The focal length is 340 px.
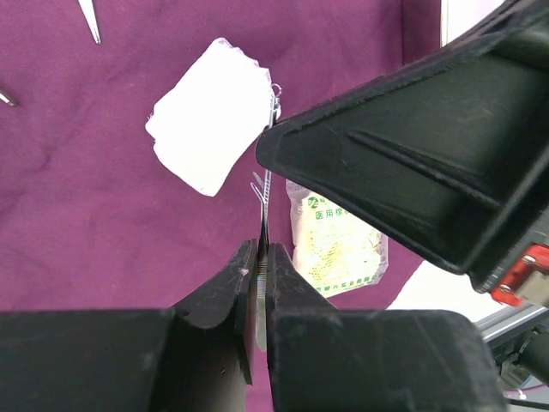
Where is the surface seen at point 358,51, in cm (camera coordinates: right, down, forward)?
(5.7, -11.2, 23.5)

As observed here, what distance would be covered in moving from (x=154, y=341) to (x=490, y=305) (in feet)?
1.569

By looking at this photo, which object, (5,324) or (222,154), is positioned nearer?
(5,324)

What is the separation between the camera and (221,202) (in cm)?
23.5

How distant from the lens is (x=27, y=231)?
0.642ft

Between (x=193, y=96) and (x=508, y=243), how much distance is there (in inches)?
6.80

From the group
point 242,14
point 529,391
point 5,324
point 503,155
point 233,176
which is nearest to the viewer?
point 5,324

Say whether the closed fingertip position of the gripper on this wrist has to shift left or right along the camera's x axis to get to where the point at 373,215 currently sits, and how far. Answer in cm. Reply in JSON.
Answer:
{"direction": "right", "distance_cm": 3.8}

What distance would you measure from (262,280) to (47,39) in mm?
166

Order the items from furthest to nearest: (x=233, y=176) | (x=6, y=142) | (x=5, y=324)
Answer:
1. (x=233, y=176)
2. (x=6, y=142)
3. (x=5, y=324)

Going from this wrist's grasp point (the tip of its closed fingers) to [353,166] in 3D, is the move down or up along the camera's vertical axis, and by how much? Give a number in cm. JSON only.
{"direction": "up", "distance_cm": 3.1}

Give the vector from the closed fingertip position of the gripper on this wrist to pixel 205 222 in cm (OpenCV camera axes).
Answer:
(-4.4, -0.8, 8.6)

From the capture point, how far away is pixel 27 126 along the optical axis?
7.06 inches

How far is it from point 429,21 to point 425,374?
0.800ft

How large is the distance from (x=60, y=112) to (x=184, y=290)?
5.49 inches

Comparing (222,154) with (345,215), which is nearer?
(222,154)

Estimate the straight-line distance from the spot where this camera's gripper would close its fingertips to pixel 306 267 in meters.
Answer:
0.111

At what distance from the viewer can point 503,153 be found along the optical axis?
89mm

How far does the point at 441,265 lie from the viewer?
10.2 centimetres

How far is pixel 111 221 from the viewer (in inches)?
8.34

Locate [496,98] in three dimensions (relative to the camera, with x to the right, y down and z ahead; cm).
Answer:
(5.7, -2.9, 8.6)

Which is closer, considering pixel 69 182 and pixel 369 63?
pixel 69 182

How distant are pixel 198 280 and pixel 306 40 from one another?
0.600 feet

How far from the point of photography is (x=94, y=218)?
208 mm

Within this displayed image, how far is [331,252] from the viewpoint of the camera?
0.838ft

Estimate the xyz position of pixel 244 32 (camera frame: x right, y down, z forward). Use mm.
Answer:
(-20, -109, 203)

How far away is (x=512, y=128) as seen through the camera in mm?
86
